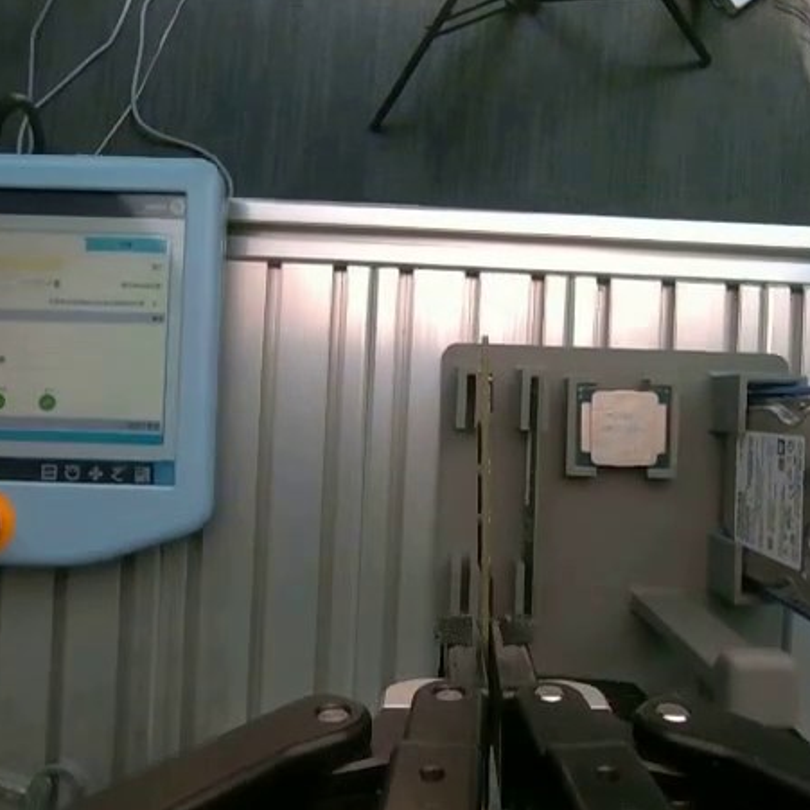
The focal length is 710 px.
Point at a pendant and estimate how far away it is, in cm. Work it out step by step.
Pixel: (36, 367)
Edges: (42, 564), (49, 155)
Span in pixels = sqrt((49 - 42)**2 + (564 - 155)**2) = 409 px
True span ~ 22.6 cm
Depth = focal length * true span / span in pixels = 710 * 22.6 / 409 = 39.2 cm
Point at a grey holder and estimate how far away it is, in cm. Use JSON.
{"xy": [627, 546], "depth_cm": 41.8}
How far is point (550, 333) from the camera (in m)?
0.43
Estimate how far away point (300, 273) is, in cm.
42.7
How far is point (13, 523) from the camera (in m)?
0.38
